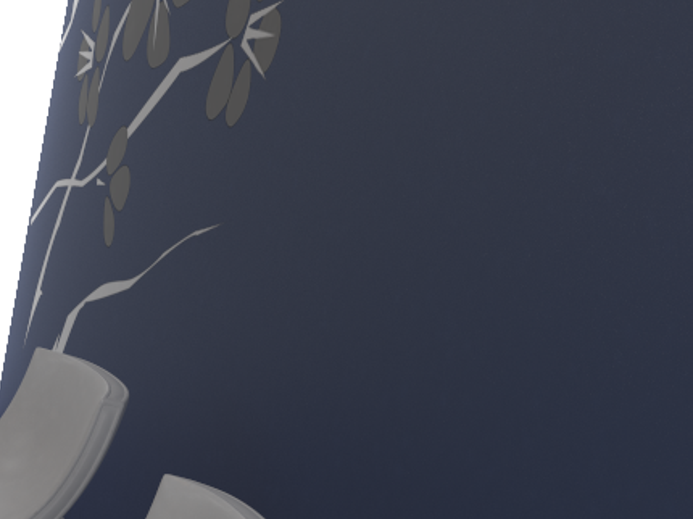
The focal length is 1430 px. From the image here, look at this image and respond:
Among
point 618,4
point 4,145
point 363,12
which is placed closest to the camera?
point 618,4

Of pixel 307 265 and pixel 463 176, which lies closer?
pixel 463 176

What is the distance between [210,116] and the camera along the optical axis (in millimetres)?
4126

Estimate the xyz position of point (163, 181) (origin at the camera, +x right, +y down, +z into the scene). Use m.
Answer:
(-0.56, -0.24, 4.45)

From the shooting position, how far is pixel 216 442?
12.3 feet

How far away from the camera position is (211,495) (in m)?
2.66

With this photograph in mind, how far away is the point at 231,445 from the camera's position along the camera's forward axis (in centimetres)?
365

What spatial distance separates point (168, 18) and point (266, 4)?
2.87ft

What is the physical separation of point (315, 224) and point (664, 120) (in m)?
1.32

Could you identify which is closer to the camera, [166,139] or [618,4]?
[618,4]

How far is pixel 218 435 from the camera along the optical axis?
12.3 feet

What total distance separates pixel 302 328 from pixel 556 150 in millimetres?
1069

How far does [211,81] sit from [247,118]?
35 cm

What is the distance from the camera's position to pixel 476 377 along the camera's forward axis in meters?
2.59

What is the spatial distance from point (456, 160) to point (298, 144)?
0.81m

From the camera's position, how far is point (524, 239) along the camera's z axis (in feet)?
8.20

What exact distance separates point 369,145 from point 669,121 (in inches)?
42.2

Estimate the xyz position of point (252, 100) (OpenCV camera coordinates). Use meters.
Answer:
(-0.25, -0.42, 3.83)

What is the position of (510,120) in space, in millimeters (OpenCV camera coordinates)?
(299, -255, 2595)

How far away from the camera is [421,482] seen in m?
2.73

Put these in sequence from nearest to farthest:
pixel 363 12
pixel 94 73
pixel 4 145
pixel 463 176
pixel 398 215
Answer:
1. pixel 463 176
2. pixel 398 215
3. pixel 363 12
4. pixel 94 73
5. pixel 4 145

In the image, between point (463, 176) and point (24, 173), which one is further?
point (24, 173)

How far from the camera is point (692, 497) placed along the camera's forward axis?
201 cm
